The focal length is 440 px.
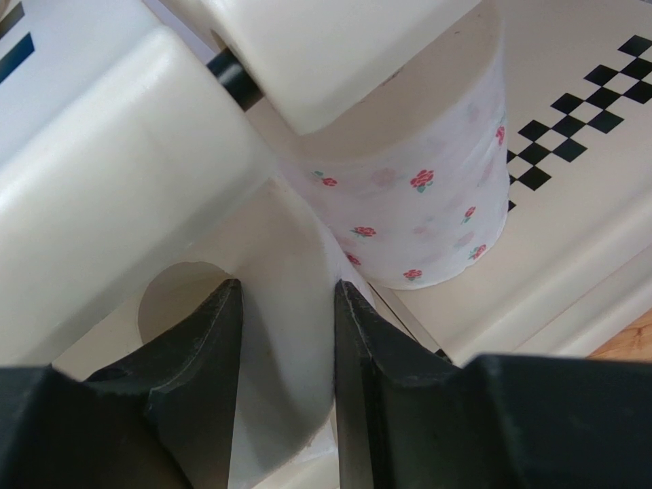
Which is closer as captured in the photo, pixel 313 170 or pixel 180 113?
pixel 180 113

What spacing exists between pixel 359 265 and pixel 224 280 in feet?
0.338

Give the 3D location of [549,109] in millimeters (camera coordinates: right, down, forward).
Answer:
(135, -82, 279)

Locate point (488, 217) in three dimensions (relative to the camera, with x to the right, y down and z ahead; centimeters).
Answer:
(7.7, -1.3, 21.8)

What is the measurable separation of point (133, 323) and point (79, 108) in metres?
0.098

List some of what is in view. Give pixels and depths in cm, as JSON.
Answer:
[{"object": "tier", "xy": [590, 142], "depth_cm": 25.8}, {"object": "flower-printed roll", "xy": [427, 193], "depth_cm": 17.7}]

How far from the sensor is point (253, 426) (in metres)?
0.135

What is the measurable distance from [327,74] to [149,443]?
0.056 meters

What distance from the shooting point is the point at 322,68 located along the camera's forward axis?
6.4 centimetres

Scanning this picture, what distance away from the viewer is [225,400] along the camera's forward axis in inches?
4.34

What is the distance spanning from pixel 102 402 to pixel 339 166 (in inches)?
4.99

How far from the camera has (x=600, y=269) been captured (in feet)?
0.758

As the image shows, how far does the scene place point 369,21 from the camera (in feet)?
0.209

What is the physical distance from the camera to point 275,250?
0.138 metres

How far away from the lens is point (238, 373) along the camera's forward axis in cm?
13.5

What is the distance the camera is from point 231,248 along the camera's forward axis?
0.139 metres

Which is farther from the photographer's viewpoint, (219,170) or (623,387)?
(219,170)

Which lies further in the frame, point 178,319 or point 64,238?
point 178,319
